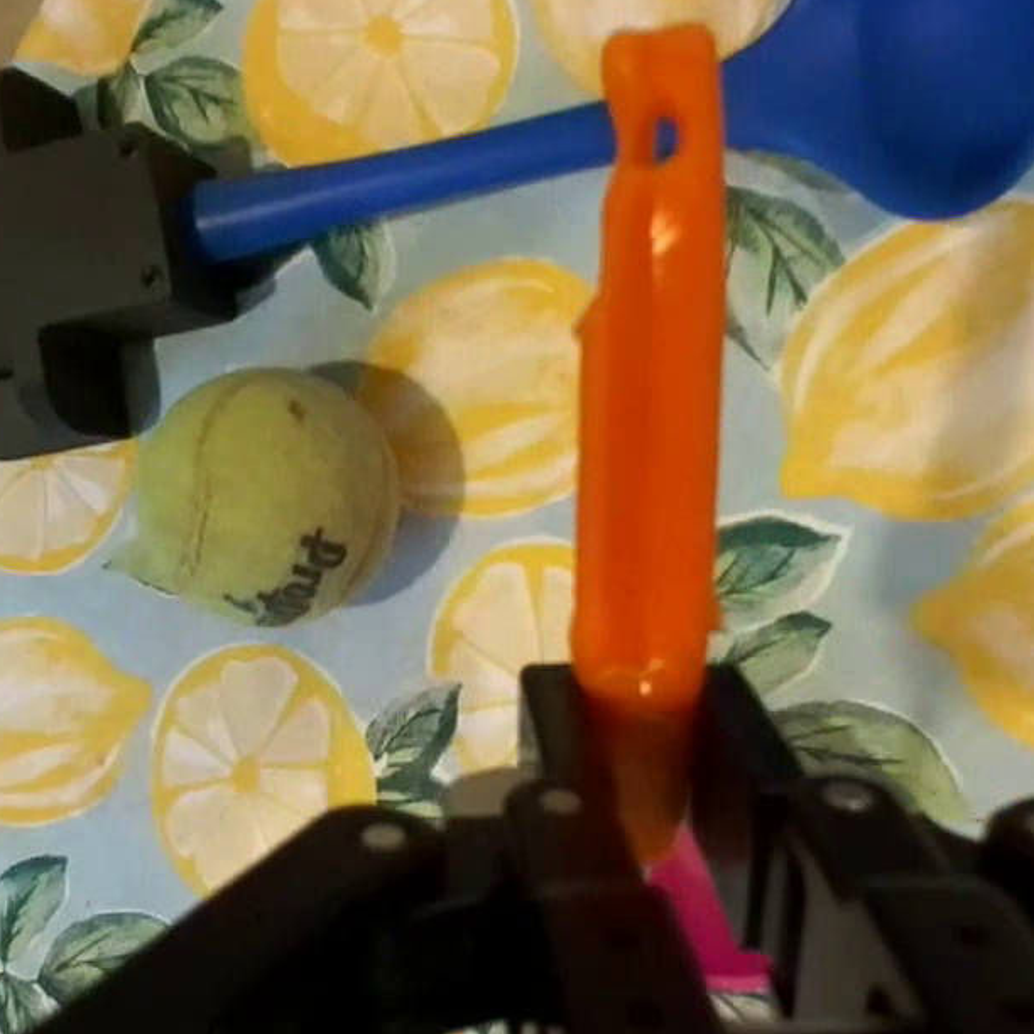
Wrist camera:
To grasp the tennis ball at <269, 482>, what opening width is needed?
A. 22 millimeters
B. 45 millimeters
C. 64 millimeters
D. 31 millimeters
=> C
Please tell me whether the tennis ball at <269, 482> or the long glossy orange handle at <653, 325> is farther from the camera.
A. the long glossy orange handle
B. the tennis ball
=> B
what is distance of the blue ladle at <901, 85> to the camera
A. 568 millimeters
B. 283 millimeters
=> B
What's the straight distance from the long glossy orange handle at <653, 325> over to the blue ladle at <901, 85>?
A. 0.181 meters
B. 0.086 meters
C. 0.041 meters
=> A
